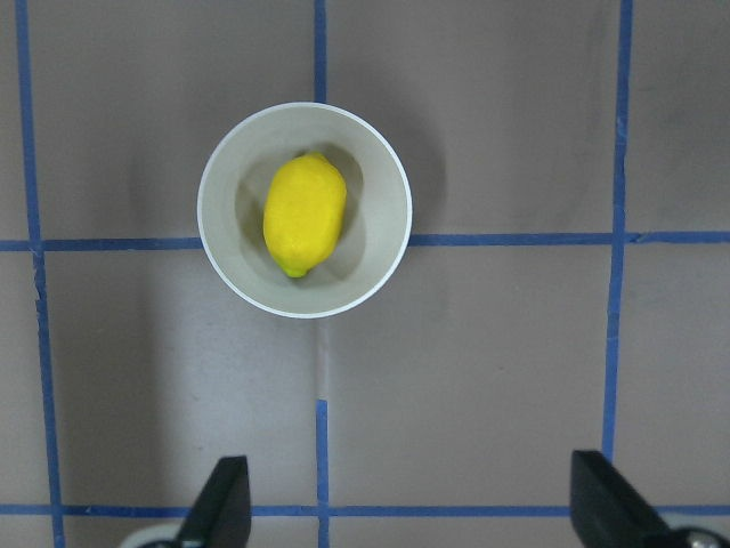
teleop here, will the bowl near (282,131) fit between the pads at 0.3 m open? yes
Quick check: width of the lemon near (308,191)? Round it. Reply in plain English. Edge to edge, the lemon near (308,191) spans 0.06 m.
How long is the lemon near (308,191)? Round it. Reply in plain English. Measured end to end, the lemon near (308,191) is approximately 0.10 m.
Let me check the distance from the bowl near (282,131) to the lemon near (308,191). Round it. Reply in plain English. The direct distance between the bowl near (282,131) and the lemon near (308,191) works out to 0.05 m.
